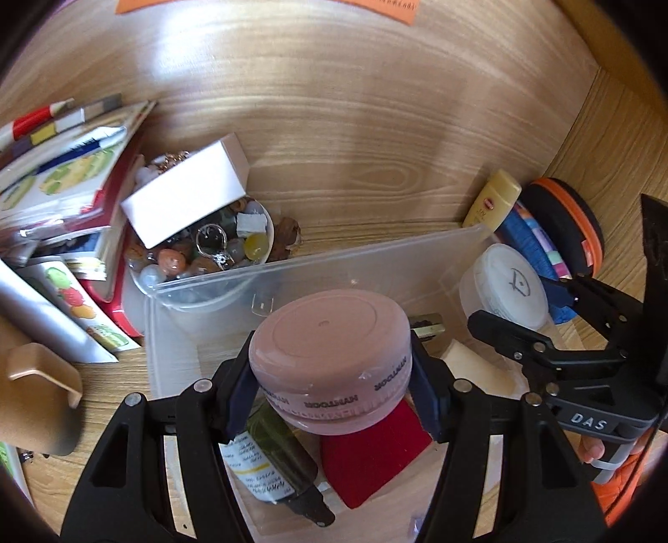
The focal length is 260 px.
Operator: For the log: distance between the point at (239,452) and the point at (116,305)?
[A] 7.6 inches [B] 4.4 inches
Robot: B
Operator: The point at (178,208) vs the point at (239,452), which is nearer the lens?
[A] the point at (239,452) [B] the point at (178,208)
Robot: A
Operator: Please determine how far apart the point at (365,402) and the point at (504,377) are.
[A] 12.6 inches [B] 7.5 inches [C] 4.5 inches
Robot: C
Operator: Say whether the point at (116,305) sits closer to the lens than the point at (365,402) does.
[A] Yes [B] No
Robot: B
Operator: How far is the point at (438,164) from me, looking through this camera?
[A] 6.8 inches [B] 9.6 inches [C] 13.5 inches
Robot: B
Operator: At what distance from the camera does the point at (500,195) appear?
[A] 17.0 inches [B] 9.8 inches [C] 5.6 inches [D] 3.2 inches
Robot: B
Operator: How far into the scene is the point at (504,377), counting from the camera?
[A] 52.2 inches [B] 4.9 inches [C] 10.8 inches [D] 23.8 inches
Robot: B
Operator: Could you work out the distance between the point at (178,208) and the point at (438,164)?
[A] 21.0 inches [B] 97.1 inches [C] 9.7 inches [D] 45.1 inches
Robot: C
